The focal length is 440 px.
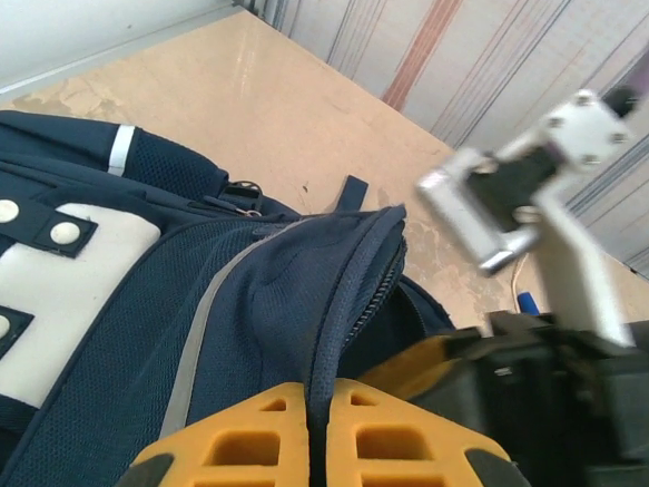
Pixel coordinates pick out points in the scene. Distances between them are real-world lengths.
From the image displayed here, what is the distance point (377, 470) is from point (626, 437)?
3.21 inches

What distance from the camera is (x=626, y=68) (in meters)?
0.484

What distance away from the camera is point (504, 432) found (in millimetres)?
119

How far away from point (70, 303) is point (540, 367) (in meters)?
0.211

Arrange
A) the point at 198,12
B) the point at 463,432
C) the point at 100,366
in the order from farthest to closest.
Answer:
1. the point at 198,12
2. the point at 100,366
3. the point at 463,432

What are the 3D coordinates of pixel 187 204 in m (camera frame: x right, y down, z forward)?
(-0.093, -0.026, 0.293)

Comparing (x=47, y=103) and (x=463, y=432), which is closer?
(x=463, y=432)

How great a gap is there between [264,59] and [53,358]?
1.492 ft

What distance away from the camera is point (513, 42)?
1.709 ft

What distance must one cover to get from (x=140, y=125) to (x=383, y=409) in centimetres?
41.0

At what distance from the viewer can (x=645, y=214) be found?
1.866 ft

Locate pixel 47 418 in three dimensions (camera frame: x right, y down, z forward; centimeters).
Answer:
(-11.1, 7.0, 16.9)

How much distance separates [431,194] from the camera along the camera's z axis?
124 mm

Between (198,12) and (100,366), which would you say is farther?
(198,12)

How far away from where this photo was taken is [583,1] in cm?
46.6

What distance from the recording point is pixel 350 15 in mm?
594

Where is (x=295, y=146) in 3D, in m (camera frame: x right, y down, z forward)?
(-0.031, -0.104, 0.469)

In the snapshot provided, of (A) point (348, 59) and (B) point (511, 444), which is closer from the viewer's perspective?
(B) point (511, 444)

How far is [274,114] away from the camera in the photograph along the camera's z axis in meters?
0.489

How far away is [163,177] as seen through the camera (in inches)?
12.27

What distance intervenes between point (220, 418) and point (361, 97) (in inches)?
21.52

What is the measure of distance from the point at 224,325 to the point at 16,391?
109 mm

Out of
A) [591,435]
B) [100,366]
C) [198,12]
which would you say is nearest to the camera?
[591,435]
